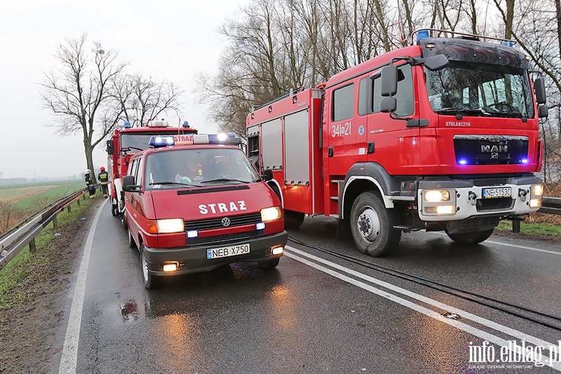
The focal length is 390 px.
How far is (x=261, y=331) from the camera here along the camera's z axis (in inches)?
145

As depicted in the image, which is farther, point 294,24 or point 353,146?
point 294,24

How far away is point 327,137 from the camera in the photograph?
7142mm

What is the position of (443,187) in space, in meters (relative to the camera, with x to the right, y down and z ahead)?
(2.14, 0.00, 5.05)

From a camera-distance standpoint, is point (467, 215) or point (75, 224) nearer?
point (467, 215)

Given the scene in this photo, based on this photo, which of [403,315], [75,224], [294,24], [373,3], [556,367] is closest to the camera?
[556,367]

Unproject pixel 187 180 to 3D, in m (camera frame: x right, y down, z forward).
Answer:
(-1.30, -0.08, 5.36)

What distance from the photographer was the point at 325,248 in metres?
7.02

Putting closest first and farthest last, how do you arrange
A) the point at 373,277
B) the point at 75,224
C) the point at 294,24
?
the point at 373,277 → the point at 75,224 → the point at 294,24

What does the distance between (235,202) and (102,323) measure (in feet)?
6.52

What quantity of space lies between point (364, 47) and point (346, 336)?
54.7 ft

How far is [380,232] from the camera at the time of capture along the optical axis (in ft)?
19.6

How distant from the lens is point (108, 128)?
3579 centimetres

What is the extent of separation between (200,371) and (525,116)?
5.53 metres

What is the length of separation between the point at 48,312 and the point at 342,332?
3.41 m

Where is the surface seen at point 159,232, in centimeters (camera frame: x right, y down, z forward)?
(-142, 54, 453)

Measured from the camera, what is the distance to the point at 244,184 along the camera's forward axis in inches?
213

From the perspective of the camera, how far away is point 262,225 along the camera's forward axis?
4940mm

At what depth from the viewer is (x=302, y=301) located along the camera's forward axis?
439 cm

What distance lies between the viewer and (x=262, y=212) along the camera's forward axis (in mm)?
4975

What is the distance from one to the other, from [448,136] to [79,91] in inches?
1405

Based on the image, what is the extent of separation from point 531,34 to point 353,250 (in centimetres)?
1113

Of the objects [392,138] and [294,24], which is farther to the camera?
[294,24]
